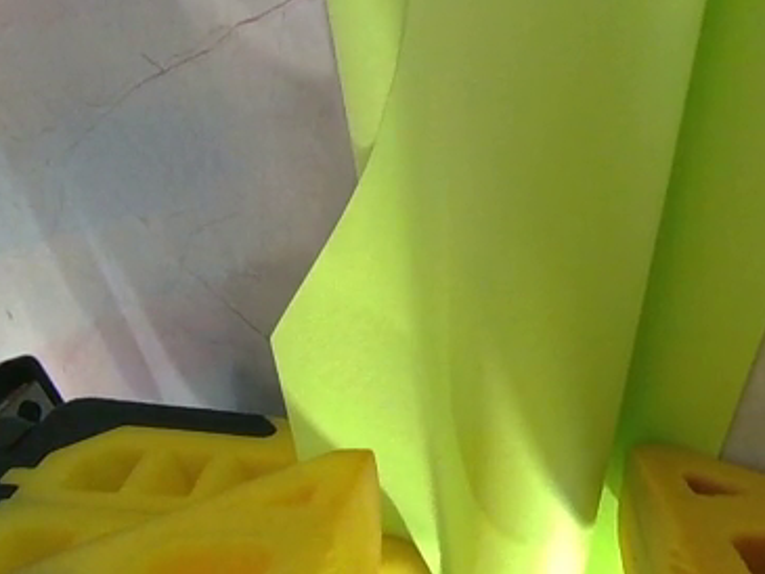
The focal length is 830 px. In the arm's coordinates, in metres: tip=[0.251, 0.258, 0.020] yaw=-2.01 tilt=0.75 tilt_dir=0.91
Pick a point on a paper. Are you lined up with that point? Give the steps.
Paper: at (462, 338)
Spot straight below the gripper: (506, 489)
Error right in the image ≈ -0.008 m
Error up in the image ≈ 0.016 m
Image right, in the arm's axes = (cos(yaw), sin(yaw)) = (cos(-2.01), sin(-2.01)) = (-0.425, -0.905)
Image up, in the arm's axes = (-sin(yaw), cos(yaw)) = (0.905, -0.425)
Move = error right × image right + error up × image up = -0.008 × (-0.425, -0.905) + 0.016 × (0.905, -0.425) = (0.018, 0.000) m
Target = tip + move = (0.251, 0.258) + (0.018, 0.000) = (0.269, 0.258) m
Distance to move = √(0.018² + 0.000²) = 0.018 m
Lined up (within 0.02 m)? 0.018 < 0.02, so yes
